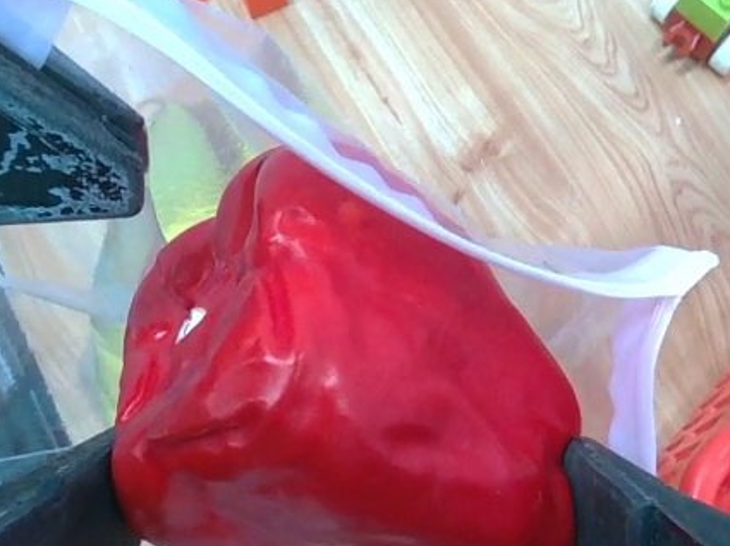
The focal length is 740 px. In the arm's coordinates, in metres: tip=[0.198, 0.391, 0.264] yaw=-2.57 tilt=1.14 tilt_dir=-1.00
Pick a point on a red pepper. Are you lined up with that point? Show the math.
Red pepper: at (351, 418)
Spot straight below the gripper: (353, 447)
Gap right in the image ≈ 0.003 m
Gap up in the image ≈ -0.002 m
Image right, in the arm's axes = (cos(yaw), sin(yaw)) = (cos(-2.57), sin(-2.57)) = (-0.841, -0.541)
Image up, in the arm's axes = (-sin(yaw), cos(yaw)) = (0.541, -0.841)
Move = gap right * image right + gap up * image up = 0.003 * (-0.841, -0.541) + (-0.002) * (0.541, -0.841) = (-0.004, 0.000) m
New position = tip + move = (0.198, 0.391) + (-0.004, 0.000) = (0.194, 0.391) m
Distance to move = sqrt((-0.004)^2 + 0.000^2) = 0.004 m
Lined up (within 0.02 m)? 0.004 < 0.02, so yes
